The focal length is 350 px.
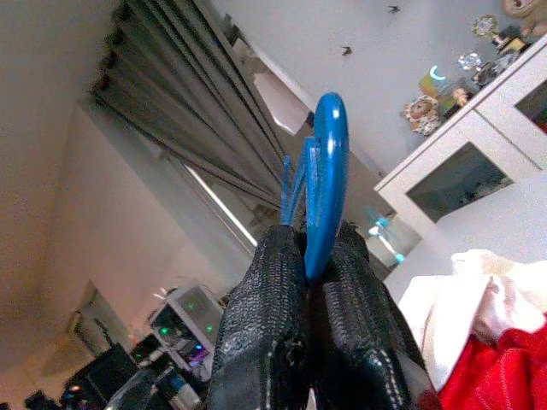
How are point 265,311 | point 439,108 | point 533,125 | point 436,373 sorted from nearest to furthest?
point 265,311 → point 436,373 → point 533,125 → point 439,108

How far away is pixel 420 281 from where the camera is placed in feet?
1.184

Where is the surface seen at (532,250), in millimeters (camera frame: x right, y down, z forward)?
(316, 59, 414)

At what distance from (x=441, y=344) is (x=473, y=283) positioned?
0.261 feet

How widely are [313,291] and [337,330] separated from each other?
11 millimetres

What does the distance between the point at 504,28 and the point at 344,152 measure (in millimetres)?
1371

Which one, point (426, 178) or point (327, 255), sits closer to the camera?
point (327, 255)

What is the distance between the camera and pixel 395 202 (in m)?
1.137

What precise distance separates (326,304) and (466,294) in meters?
0.281

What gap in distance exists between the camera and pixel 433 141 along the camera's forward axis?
1012 millimetres

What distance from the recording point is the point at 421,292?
1.089 feet

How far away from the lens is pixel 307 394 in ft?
0.197

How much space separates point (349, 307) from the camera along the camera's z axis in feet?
0.205

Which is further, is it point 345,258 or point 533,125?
point 533,125

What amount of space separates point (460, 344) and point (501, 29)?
1222 millimetres

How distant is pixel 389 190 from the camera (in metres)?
1.133

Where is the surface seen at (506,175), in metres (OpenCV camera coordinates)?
(0.652, -0.074, 0.948)

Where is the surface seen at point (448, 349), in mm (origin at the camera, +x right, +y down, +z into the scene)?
(130, 109, 252)

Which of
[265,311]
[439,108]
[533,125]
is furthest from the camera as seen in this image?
[439,108]

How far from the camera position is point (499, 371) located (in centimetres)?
18.2

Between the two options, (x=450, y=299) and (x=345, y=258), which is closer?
(x=345, y=258)

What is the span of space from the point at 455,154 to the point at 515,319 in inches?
32.93

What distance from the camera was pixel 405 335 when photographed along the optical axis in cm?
6.1
